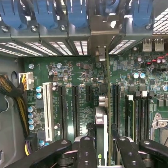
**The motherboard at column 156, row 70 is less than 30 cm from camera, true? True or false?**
true

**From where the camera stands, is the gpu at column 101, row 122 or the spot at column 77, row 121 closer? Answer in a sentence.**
Between the gpu at column 101, row 122 and the spot at column 77, row 121, the lens is nearest to the gpu at column 101, row 122.

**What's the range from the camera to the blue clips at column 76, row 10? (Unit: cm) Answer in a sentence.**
The blue clips at column 76, row 10 sits 8.4 cm from the camera.

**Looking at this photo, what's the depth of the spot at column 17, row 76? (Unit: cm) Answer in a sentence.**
Seen from the camera, the spot at column 17, row 76 lies at a depth of 20.4 cm.

